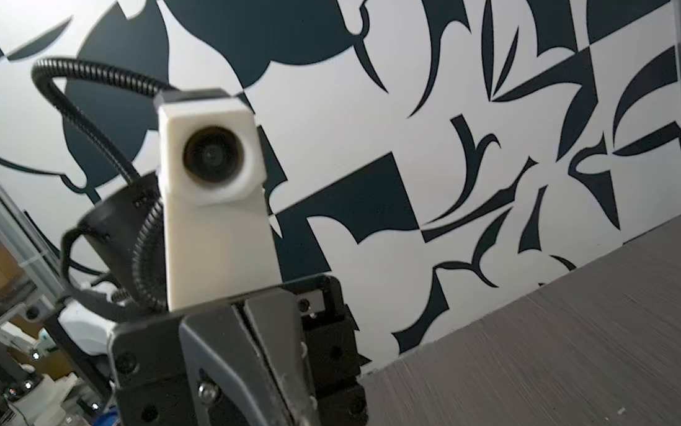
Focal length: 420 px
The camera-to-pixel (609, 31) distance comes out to 68 centimeters.
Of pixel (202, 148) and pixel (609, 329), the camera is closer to pixel (202, 148).
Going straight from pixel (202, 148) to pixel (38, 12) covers 56 centimeters.
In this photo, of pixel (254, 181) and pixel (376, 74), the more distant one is pixel (376, 74).
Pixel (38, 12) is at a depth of 55 centimeters.
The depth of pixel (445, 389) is 59 centimeters.
